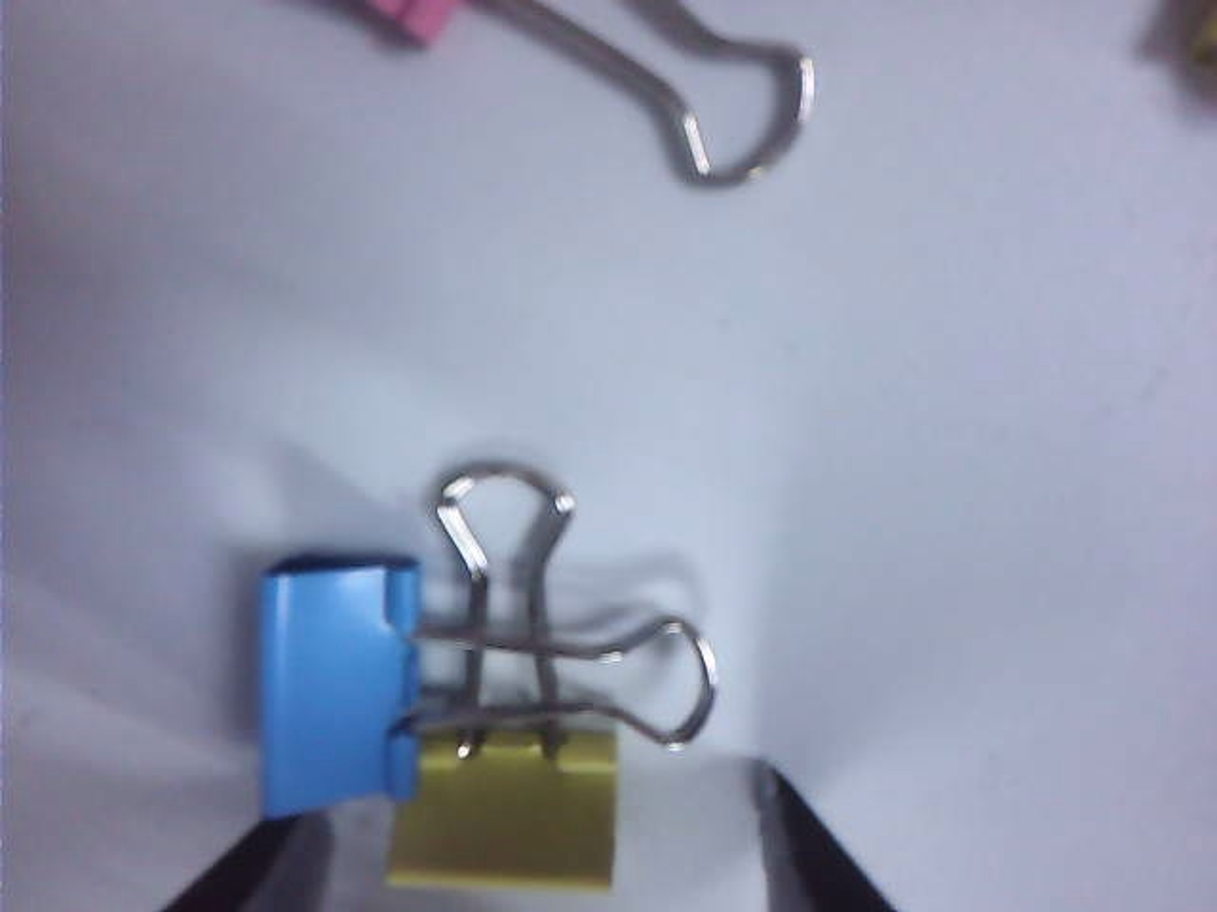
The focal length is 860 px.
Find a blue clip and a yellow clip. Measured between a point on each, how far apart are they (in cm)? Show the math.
Blue clip: at (343, 684), depth: about 9.2 cm
Yellow clip: at (502, 816), depth: about 9.7 cm
Gap in the image plane: about 2.3 cm
Depth gap = 9.7 - 9.2 = 0.5 cm
Distance = sqrt(gap in the image plane^2 + depth gap^2) = sqrt(2.3^2 + 0.5^2) = 2.4 cm
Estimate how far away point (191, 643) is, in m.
0.102
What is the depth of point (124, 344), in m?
0.092
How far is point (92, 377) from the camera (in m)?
0.093
